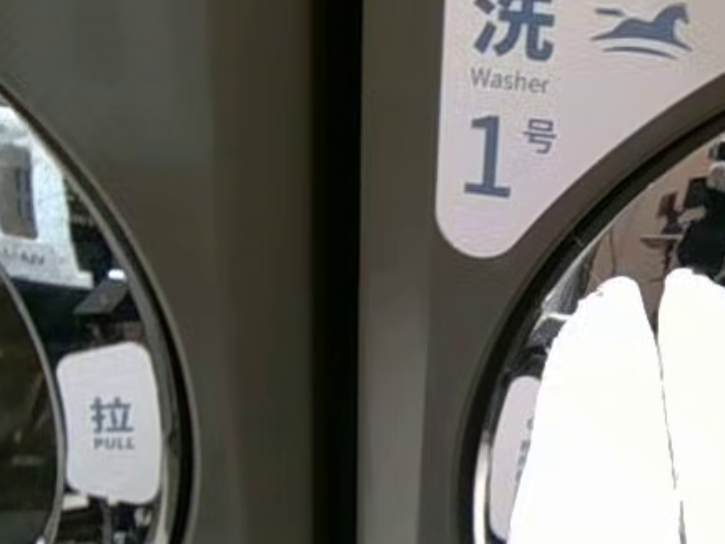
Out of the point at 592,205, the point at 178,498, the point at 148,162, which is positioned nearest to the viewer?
the point at 592,205

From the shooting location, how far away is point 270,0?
56.3 cm

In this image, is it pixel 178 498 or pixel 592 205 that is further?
pixel 178 498

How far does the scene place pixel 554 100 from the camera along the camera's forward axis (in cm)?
50.7

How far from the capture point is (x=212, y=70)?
1.861 feet

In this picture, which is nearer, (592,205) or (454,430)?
(592,205)

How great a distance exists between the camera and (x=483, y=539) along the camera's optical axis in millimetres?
603

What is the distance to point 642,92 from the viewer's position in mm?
493

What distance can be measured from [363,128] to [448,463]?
7.30 inches

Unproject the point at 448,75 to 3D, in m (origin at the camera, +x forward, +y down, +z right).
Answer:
(0.518, -0.092, 0.042)

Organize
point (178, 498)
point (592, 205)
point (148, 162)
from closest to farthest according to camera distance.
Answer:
1. point (592, 205)
2. point (148, 162)
3. point (178, 498)

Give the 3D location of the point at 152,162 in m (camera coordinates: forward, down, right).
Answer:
(0.587, -0.055, -0.103)

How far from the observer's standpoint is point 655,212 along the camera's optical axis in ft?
1.690

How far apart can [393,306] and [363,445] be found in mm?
96

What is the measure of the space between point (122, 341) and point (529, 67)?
27.3 centimetres

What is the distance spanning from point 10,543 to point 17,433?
0.249ft

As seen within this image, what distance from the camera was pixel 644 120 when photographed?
49.8cm

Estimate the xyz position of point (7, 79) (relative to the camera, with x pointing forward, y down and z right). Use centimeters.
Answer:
(57.9, -9.3, -16.9)

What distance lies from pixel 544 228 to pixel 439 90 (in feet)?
0.271

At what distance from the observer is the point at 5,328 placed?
0.636 m

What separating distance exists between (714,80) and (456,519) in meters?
0.281

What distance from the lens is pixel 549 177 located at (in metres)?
0.520
